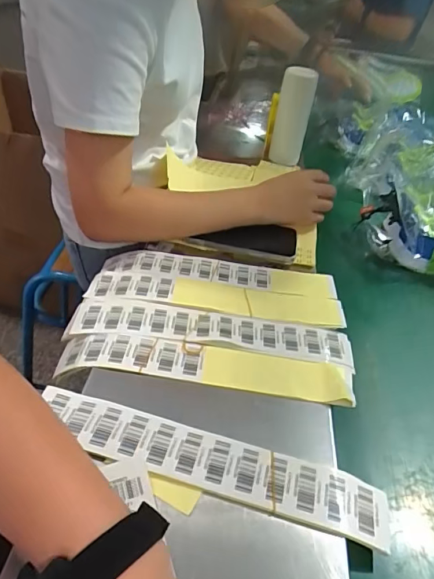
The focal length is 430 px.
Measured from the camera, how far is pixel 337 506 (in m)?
0.35

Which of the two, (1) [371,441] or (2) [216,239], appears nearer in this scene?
(1) [371,441]

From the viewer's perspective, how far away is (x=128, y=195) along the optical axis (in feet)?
1.78

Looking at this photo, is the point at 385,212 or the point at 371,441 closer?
the point at 371,441

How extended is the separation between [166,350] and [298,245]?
0.28 m

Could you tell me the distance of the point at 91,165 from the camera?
51.9cm

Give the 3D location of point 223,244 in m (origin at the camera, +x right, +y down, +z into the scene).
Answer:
(0.009, -0.062, 0.600)

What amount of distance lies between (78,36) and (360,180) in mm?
683

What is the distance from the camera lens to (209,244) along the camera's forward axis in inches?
23.69

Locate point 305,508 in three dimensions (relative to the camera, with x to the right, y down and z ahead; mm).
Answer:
(70, 174, 345)

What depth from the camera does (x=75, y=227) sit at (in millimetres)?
709

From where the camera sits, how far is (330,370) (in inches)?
18.13

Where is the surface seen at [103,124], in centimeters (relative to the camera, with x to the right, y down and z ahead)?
(-12.9, -18.6, 49.0)

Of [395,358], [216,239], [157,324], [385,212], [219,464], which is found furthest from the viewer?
[385,212]

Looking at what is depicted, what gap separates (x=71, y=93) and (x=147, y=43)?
10.5 centimetres

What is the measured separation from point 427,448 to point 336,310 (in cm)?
17.8

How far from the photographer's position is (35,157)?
105.5cm

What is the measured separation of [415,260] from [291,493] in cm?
43.0

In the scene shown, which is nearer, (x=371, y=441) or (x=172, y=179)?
(x=371, y=441)

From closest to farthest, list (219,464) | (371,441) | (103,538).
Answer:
1. (103,538)
2. (219,464)
3. (371,441)

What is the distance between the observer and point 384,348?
542 millimetres

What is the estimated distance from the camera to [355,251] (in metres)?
0.73

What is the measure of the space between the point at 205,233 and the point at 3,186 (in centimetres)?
78.2
